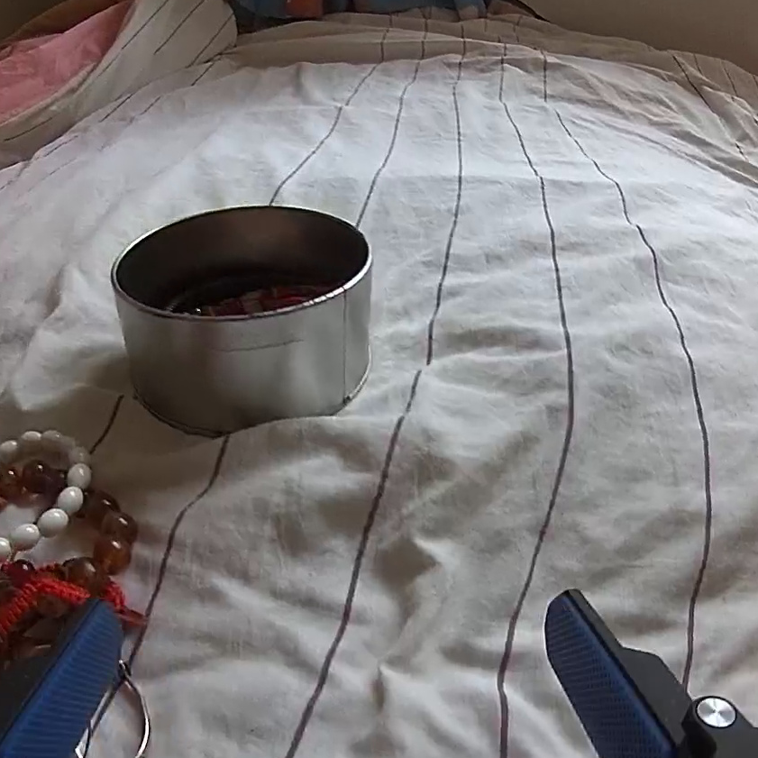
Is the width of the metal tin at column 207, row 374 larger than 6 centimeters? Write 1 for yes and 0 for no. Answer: 1
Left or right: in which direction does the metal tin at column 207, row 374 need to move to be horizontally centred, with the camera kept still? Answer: right
